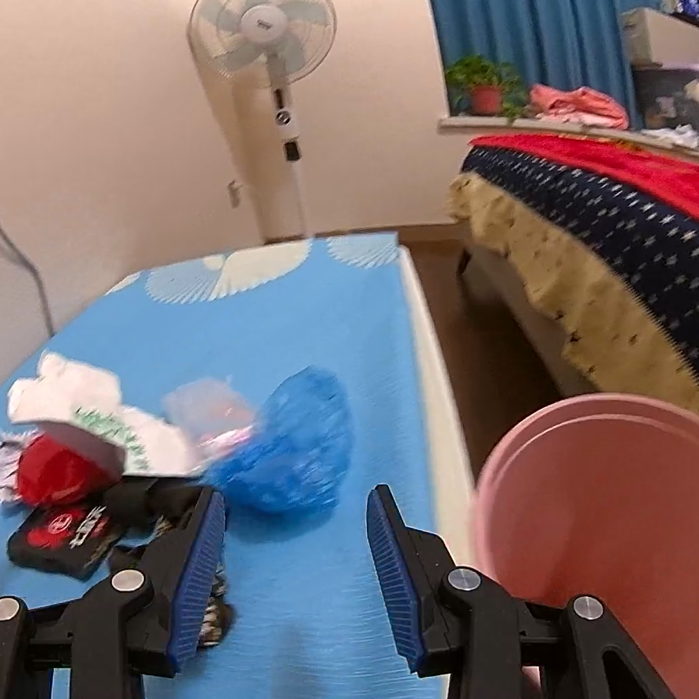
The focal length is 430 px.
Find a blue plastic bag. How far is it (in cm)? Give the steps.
Position in the image: (292, 466)
Edge pixels: (254, 508), (346, 397)
Size in the image = √((346 − 254)² + (508 − 397)²) = 144 px
True size ≈ 7.8 cm
Depth = focal length × true size ÷ size in the image = 430 × 7.8 ÷ 144 = 23.3 cm
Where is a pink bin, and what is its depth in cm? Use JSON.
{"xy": [626, 500], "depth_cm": 27.2}
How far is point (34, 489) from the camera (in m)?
0.245
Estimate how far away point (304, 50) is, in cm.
100.0
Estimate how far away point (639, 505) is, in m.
0.263
